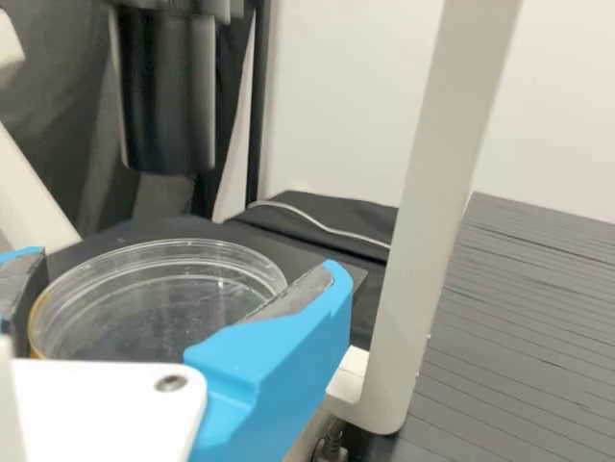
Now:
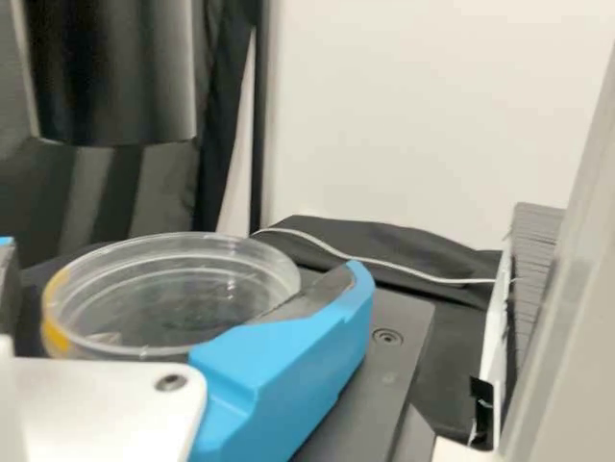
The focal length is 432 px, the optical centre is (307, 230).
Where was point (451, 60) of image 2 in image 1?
[402, 131]
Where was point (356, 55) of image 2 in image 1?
[324, 123]
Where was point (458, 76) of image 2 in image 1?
[409, 145]
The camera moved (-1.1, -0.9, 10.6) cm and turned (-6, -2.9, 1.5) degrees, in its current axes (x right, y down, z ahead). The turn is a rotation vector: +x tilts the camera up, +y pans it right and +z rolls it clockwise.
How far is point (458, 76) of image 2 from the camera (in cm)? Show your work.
In image 1: (409, 145)
Lens distortion: small
Corrected for the turn = (409, 145) rotated by (6, 2.9, -1.5) degrees = (433, 92)
Parallax in x = 433 - 458 = -25 px
Pixels from centre = 433 - 307 = 126 px
Depth = (focal length * move right - pixels from centre * move ahead) / parallax = (432 * (-1.1) - 126 * 10.6) / (-25) = (-475.2 - 1335.6) / (-25) = -1810.8 / (-25) = 72.4 cm
